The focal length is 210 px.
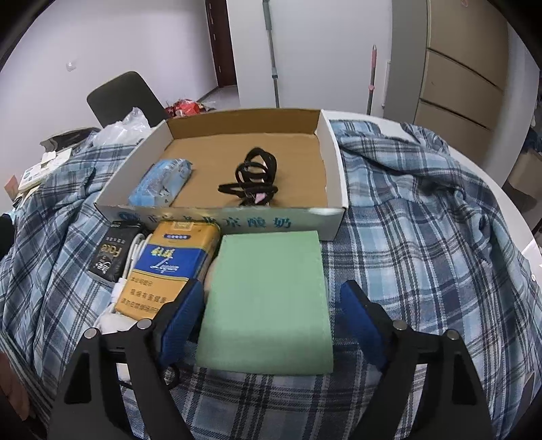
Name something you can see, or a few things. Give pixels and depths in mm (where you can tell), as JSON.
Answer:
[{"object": "cardboard box", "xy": [334, 176]}, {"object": "blue tissue pack", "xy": [162, 183], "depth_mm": 192}]

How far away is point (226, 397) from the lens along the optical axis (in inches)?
3.76

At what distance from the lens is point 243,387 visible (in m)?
0.10

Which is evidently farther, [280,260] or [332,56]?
[332,56]

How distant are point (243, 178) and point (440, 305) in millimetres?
210

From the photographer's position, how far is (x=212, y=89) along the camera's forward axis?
122.18 inches

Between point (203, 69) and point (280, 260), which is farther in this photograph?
point (203, 69)

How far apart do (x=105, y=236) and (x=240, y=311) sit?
0.16m

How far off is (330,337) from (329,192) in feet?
0.43

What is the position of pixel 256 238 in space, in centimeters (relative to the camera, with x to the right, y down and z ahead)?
(-0.9, 0.8, 14.7)

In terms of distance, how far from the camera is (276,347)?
89mm

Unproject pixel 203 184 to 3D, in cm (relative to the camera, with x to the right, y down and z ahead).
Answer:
(-7.3, -4.5, 21.7)

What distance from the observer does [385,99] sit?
3.233ft

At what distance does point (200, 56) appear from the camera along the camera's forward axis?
244.1 centimetres

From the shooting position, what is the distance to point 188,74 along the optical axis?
91.94 inches

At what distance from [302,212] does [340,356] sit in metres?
0.10

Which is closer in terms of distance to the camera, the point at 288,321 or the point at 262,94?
the point at 288,321

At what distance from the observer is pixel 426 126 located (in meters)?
0.65
